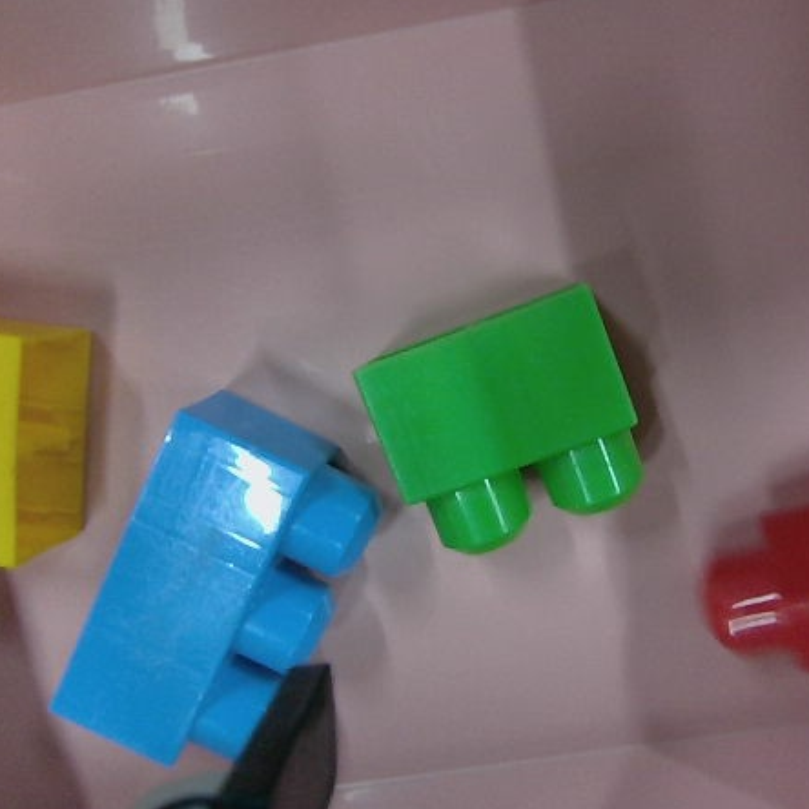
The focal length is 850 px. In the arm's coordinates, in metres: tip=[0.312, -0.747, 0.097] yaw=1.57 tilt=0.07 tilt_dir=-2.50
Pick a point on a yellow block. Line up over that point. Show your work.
Yellow block: pixel (10, 381)
Spot straight below the gripper: (570, 551)
Error right in the picture ≈ -0.146 m
Error up in the picture ≈ 0.057 m
Picture right, in the arm's axes = (cos(yaw), sin(yaw)) = (cos(1.57), sin(1.57)) = (0.001, 1.000)
Picture up, in the arm's axes = (-sin(yaw), cos(yaw)) = (-1.000, 0.001)
Move = error right × picture right + error up × picture up = -0.146 × (0.001, 1.000) + 0.057 × (-1.000, 0.001) = (-0.057, -0.146) m
Target = tip + move = (0.312, -0.747) + (-0.057, -0.146) = (0.255, -0.893) m
Length of the move = √((-0.057)² + (-0.146)²) = 0.157 m
Lined up to begin with (within 0.02 m)? 0.157 ≥ 0.02, so no
